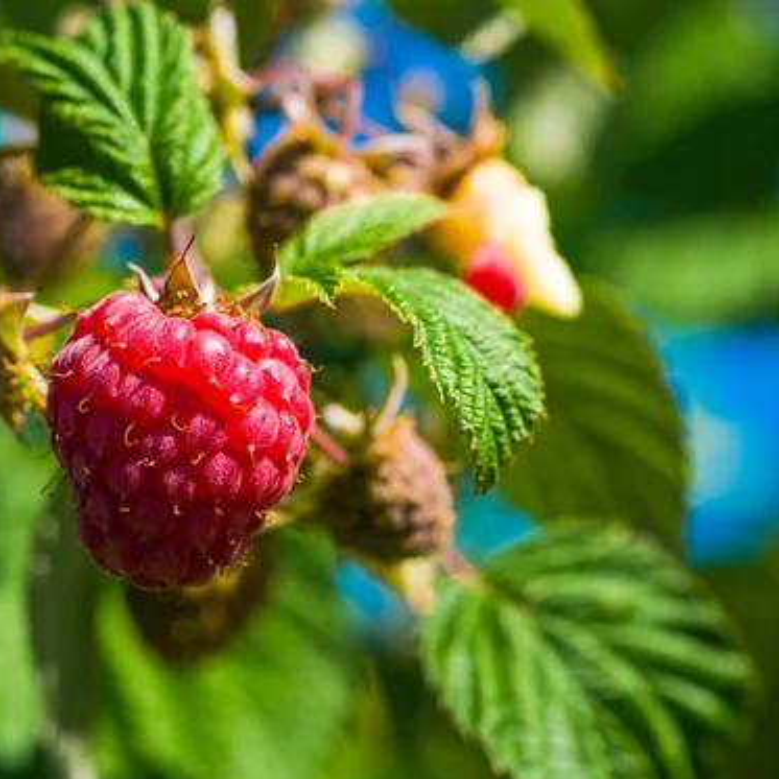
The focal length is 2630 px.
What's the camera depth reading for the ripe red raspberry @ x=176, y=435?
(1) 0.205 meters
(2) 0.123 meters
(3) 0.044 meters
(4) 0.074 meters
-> 1
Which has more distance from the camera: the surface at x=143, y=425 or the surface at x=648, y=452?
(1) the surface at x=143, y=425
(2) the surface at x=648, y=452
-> 2
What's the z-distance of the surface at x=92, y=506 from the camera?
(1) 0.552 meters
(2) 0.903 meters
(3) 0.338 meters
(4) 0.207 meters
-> 4
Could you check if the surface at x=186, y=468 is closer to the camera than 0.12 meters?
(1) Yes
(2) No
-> 2
